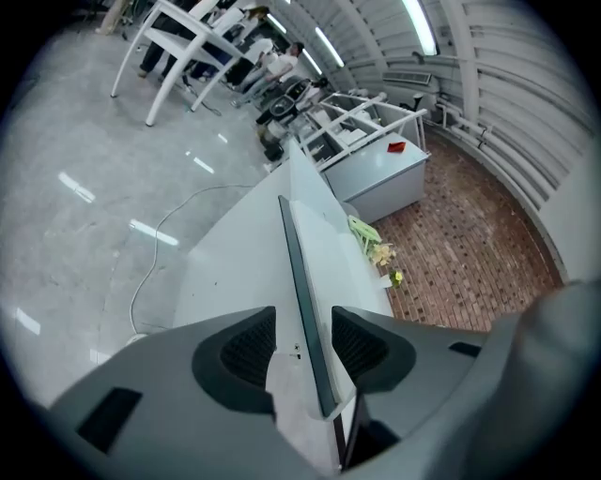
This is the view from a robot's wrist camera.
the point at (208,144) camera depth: 3.5 ft
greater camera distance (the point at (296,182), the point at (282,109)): the point at (282,109)
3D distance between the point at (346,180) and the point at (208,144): 4.4 ft
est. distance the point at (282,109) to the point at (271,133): 2.4 ft
